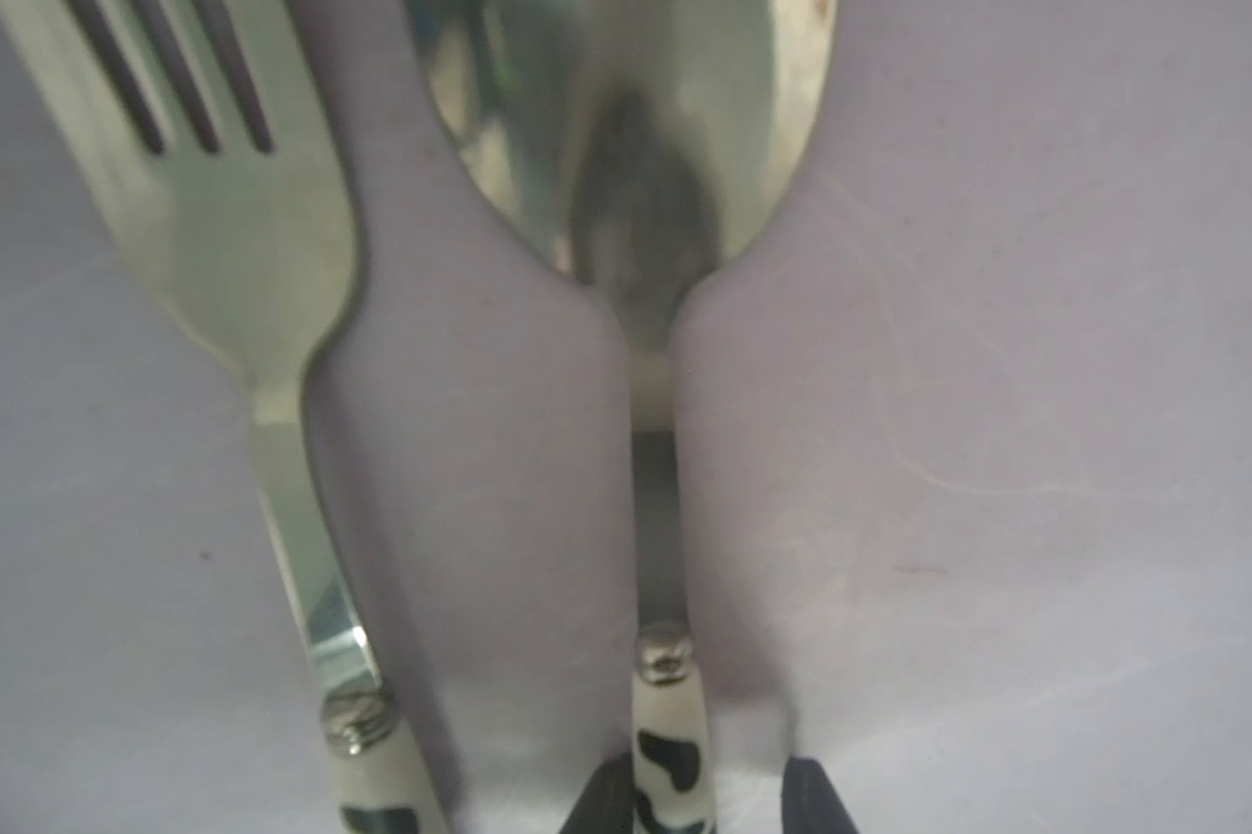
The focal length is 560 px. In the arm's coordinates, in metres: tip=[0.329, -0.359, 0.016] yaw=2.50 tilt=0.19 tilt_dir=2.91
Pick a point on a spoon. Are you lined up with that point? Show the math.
Spoon: at (643, 146)
Where the gripper would land: (707, 789)
Gap right in the image: about -0.007 m
Gap up in the image: about 0.090 m
Image right, in the arm's axes = (cos(yaw), sin(yaw)) = (cos(2.50), sin(2.50)) = (-0.801, 0.598)
Image up, in the arm's axes = (-sin(yaw), cos(yaw)) = (-0.598, -0.801)
Move = gap right * image right + gap up * image up = -0.007 * (-0.801, 0.598) + 0.090 * (-0.598, -0.801) = (-0.048, -0.076) m
Goal = tip + move = (0.329, -0.359) + (-0.048, -0.076) = (0.281, -0.435) m
Length of the move = sqrt((-0.048)^2 + (-0.076)^2) = 0.090 m
Lined up (within 0.02 m)? 0.090 >= 0.02, so no
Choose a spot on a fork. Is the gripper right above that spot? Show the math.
Fork: at (238, 232)
Where the gripper would land: (707, 789)
Gap right in the image: about -0.046 m
Gap up in the image: about 0.083 m
Image right, in the arm's axes = (cos(yaw), sin(yaw)) = (cos(2.50), sin(2.50)) = (-0.801, 0.598)
Image up, in the arm's axes = (-sin(yaw), cos(yaw)) = (-0.598, -0.801)
Move = gap right * image right + gap up * image up = -0.046 * (-0.801, 0.598) + 0.083 * (-0.598, -0.801) = (-0.013, -0.094) m
Goal = tip + move = (0.329, -0.359) + (-0.013, -0.094) = (0.316, -0.453) m
Length of the move = sqrt((-0.013)^2 + (-0.094)^2) = 0.095 m
Lined up (within 0.02 m)? 0.095 >= 0.02, so no
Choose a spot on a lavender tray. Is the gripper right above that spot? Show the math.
Lavender tray: at (1122, 407)
Where the gripper would land: (707, 789)
Gap right in the image: about 0.056 m
Gap up in the image: about 0.062 m
Image right, in the arm's axes = (cos(yaw), sin(yaw)) = (cos(2.50), sin(2.50)) = (-0.801, 0.598)
Image up, in the arm's axes = (-sin(yaw), cos(yaw)) = (-0.598, -0.801)
Move = gap right * image right + gap up * image up = 0.056 * (-0.801, 0.598) + 0.062 * (-0.598, -0.801) = (-0.082, -0.016) m
Goal = tip + move = (0.329, -0.359) + (-0.082, -0.016) = (0.247, -0.375) m
Length of the move = sqrt((-0.082)^2 + (-0.016)^2) = 0.084 m
Lined up (within 0.02 m)? 0.084 >= 0.02, so no
